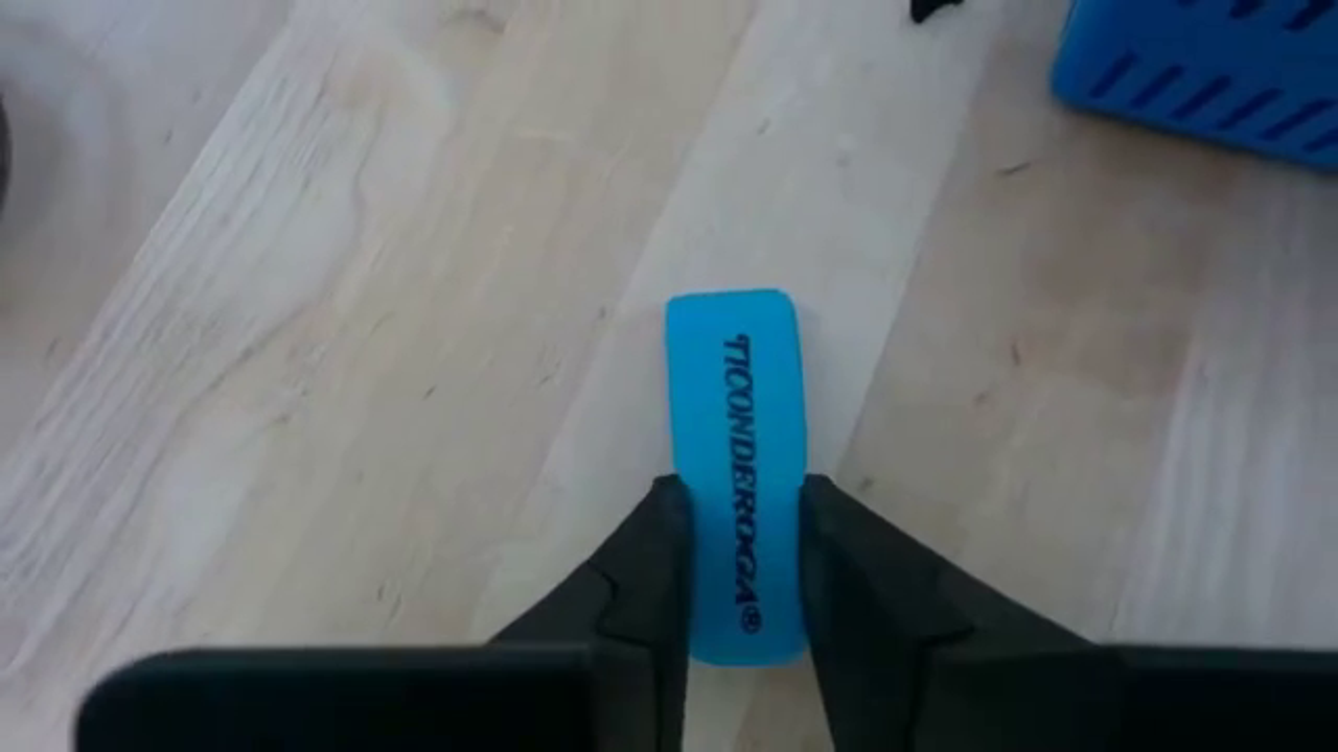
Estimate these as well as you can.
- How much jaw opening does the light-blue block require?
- 2 centimeters
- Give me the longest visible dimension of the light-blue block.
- 6 centimeters
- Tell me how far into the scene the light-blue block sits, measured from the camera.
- 10 centimeters
